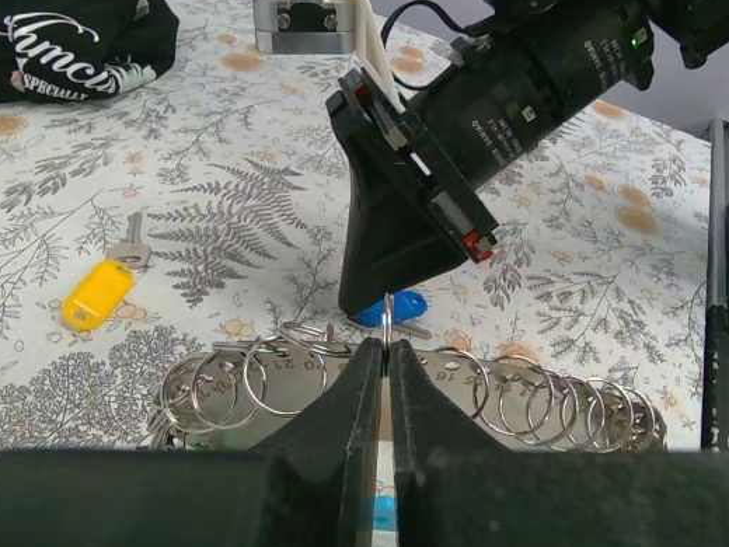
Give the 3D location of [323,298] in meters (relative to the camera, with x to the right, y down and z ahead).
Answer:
(-0.025, 0.015, 0.341)

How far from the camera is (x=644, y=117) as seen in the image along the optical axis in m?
0.688

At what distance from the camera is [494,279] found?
0.378 meters

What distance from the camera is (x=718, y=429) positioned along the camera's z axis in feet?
1.018

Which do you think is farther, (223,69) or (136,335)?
(223,69)

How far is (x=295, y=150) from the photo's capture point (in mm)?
452

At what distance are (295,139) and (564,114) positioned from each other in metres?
0.266

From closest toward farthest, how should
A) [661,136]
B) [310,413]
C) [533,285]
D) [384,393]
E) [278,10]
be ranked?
[310,413]
[384,393]
[278,10]
[533,285]
[661,136]

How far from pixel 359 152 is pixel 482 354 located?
0.151 meters

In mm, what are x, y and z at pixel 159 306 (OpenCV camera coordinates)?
(-117, 19, 318)

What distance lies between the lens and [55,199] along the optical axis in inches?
14.45

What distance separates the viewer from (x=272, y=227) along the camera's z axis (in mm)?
380

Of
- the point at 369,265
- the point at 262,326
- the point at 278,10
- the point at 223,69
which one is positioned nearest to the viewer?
the point at 278,10

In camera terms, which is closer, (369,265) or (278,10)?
(278,10)

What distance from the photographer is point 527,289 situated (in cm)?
37.6

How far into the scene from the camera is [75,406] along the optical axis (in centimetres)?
26.7

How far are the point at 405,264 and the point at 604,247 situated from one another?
21.3 centimetres

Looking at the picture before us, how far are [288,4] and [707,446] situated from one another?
319 millimetres

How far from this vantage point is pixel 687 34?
220 mm

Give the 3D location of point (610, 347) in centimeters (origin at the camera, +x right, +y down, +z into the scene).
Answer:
(16.2, 4.8, 34.9)

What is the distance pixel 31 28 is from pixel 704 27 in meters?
0.438

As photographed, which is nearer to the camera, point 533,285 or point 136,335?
point 136,335

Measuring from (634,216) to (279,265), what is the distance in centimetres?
31.4
